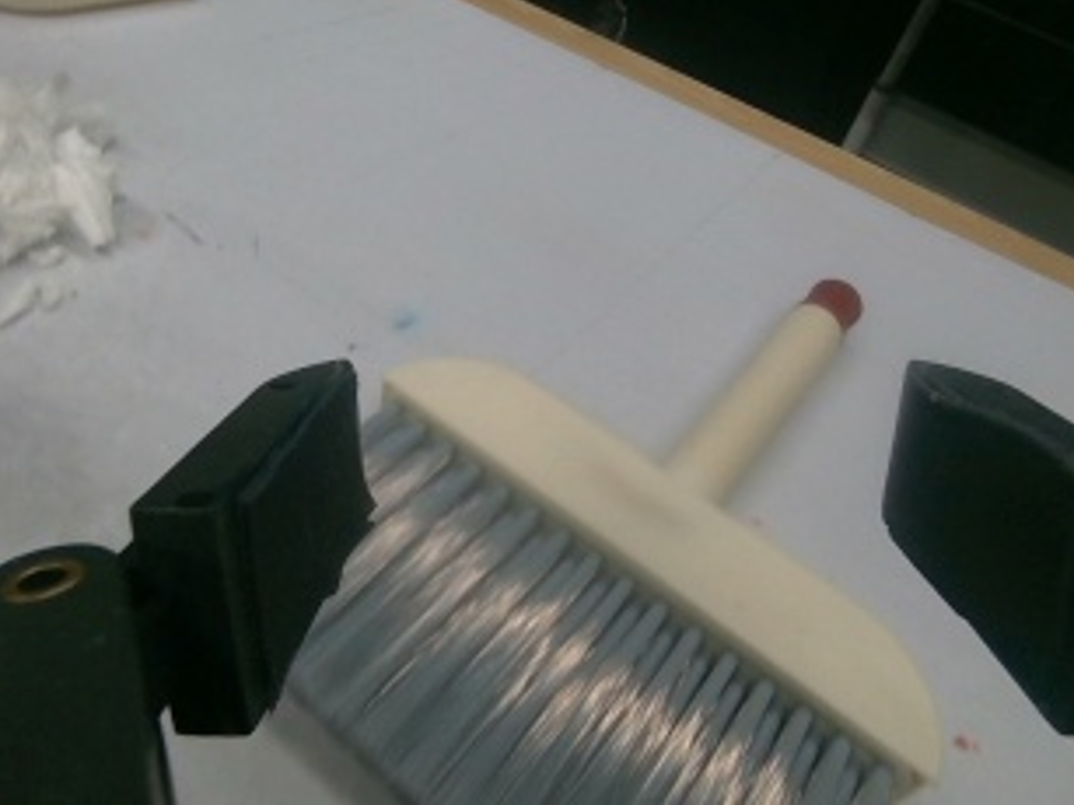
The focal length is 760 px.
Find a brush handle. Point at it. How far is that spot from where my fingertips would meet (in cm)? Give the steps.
Where the fingertips would meet: pixel (625, 443), depth ≈ 11.2 cm
Brush handle: pixel (718, 449), depth ≈ 24.6 cm
Forward = object depth - fingertip depth = 24.6 - 11.2 = 13.4 cm
Right of the fingertips ≈ 4.1 cm
Down from the fingertips ≈ 1.2 cm
Distance = √(forward² + right² + down²) = √(13.4² + 4.1² + 1.2²) = 14.1 cm
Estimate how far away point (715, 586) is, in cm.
18.4
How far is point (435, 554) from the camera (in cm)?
18.6
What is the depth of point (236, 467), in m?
0.072
